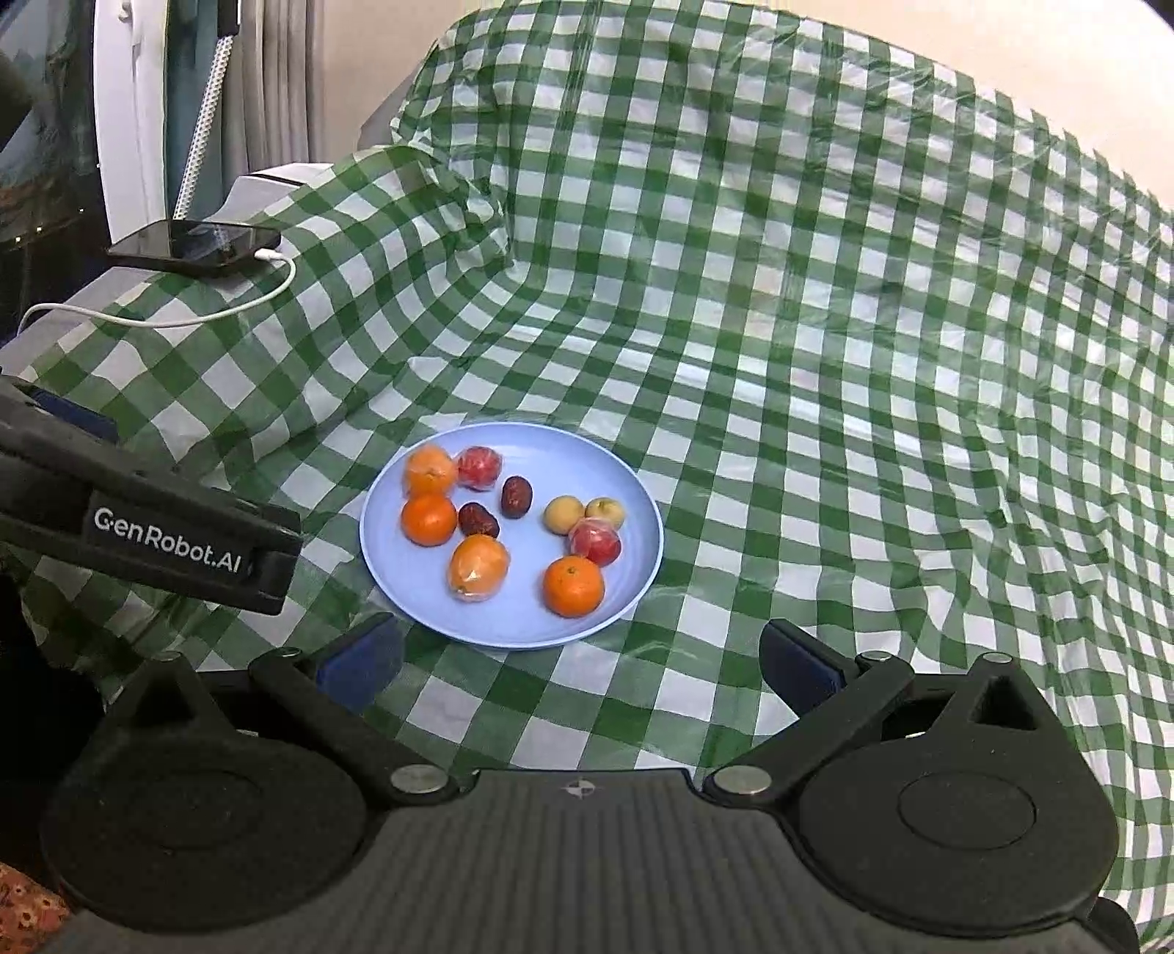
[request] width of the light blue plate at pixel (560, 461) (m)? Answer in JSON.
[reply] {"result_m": 0.198}
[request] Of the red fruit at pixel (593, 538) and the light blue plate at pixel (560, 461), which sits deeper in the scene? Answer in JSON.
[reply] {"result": "light blue plate"}
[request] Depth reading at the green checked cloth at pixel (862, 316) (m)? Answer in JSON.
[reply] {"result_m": 0.539}
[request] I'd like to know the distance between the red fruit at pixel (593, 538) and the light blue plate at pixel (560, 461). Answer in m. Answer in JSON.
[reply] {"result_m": 0.091}
